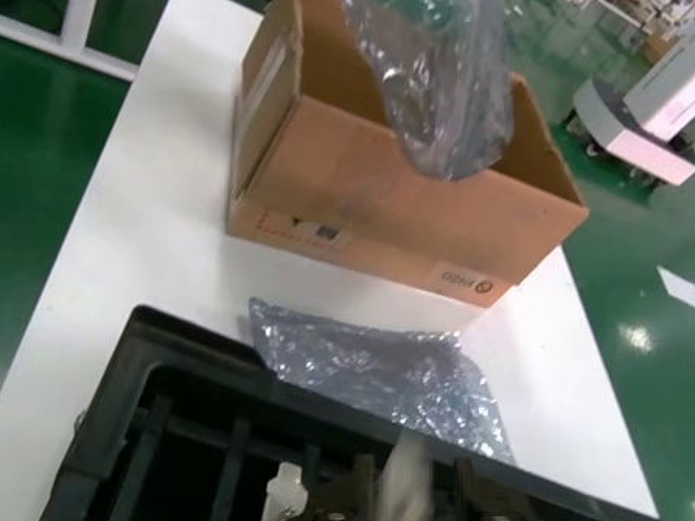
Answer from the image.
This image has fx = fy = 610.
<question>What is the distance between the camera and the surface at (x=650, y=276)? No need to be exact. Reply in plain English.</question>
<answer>Somewhere near 2.7 m.</answer>
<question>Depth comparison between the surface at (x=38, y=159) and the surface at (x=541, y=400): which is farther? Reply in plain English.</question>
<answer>The surface at (x=38, y=159), by depth.</answer>
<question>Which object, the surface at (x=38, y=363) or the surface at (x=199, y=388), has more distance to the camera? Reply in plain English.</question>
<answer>The surface at (x=38, y=363) is further away.</answer>
